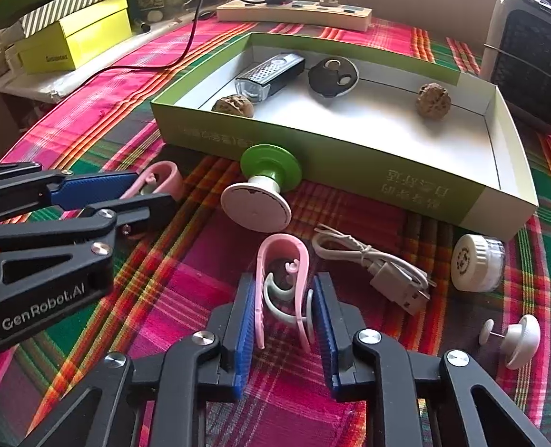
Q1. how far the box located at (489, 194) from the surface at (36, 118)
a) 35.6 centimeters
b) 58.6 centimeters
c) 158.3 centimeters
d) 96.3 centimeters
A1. d

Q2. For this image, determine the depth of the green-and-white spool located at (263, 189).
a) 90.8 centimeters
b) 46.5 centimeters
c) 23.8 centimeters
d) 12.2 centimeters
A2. d

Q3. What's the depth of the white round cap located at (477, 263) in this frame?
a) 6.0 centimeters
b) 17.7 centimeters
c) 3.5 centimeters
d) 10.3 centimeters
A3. d

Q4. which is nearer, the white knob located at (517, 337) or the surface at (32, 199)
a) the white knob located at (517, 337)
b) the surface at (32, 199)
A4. a

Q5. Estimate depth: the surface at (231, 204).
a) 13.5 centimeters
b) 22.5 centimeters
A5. a

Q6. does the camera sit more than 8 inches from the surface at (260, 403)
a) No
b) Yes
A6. a

